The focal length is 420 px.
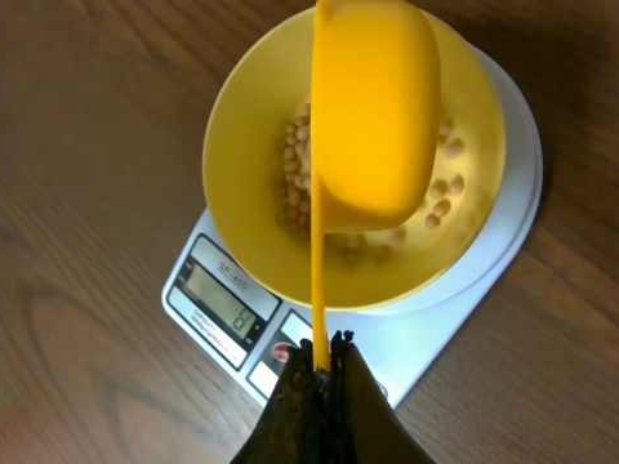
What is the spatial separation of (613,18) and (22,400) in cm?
46.7

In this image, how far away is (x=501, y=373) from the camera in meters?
0.210

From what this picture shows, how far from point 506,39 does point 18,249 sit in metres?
0.383

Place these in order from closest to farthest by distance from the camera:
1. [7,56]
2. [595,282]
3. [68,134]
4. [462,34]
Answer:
[595,282] < [462,34] < [68,134] < [7,56]

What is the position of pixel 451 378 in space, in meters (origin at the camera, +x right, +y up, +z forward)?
(0.075, -0.077, 0.219)

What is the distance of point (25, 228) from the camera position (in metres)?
0.342

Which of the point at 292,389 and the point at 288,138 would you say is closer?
the point at 292,389

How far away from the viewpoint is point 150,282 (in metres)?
0.293

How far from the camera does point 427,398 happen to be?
223 millimetres

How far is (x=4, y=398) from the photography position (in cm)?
34.4

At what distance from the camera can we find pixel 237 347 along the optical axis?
24.6 centimetres

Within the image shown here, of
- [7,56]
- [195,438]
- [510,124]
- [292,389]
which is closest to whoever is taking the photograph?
[292,389]

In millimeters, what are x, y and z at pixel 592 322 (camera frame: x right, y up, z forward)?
(135, -43, 197)

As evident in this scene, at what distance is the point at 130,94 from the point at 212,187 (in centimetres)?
17.5

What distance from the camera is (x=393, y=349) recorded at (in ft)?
0.682

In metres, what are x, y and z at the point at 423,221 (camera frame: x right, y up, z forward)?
(0.049, 0.005, 0.177)

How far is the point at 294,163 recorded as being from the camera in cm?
21.0

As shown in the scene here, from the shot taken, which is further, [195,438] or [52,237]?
[52,237]

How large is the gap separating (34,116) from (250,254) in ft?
0.925

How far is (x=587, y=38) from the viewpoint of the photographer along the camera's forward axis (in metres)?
0.201

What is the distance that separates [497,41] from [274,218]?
0.149 m

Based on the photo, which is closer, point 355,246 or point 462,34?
point 355,246

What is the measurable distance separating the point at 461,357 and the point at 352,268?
0.084 m
